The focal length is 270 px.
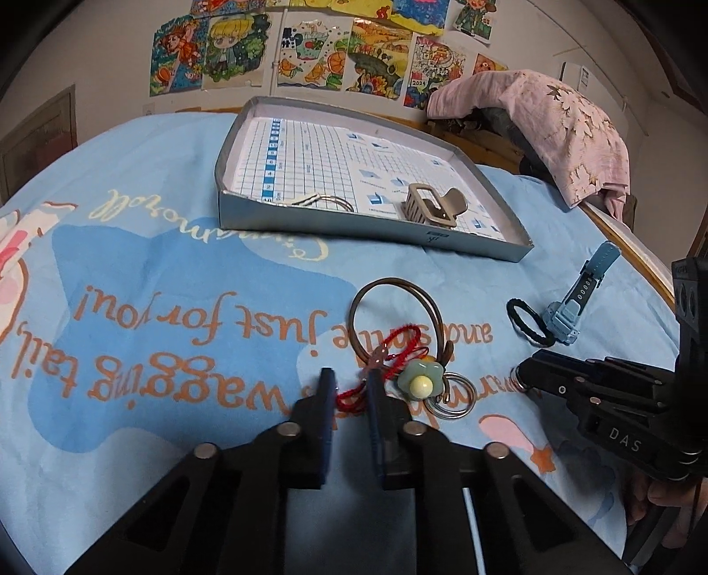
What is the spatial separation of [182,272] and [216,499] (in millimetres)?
134

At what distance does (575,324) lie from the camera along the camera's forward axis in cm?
18.1

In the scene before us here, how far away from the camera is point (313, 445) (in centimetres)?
7.3

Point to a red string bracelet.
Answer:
[390,354]

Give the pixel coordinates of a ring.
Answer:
(332, 199)

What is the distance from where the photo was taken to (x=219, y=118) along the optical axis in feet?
0.898

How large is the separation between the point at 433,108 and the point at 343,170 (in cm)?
94.5

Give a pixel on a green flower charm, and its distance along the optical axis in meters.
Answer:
[419, 381], 0.129 meters

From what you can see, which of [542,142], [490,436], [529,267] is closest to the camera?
[490,436]

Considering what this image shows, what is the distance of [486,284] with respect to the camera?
227mm

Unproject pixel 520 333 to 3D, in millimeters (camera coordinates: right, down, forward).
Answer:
(139, 20, 191)

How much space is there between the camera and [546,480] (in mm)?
99

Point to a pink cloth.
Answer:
(553,124)

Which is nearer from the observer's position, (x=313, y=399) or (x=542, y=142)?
(x=313, y=399)

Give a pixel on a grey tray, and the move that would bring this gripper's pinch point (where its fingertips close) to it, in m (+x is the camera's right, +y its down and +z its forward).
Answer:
[354,225], offset (0.003, -0.100, 0.076)

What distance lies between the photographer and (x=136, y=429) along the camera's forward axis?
0.232 feet

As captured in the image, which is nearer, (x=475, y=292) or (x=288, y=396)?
(x=288, y=396)

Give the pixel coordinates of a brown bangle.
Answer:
[395,308]

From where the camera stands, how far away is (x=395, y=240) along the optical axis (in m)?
0.231

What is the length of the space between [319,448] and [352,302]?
0.108 m

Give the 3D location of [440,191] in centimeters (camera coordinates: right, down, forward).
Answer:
(12.0, -15.6, 32.5)

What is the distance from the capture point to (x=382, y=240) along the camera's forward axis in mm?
228

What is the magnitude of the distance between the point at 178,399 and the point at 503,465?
4.44 inches
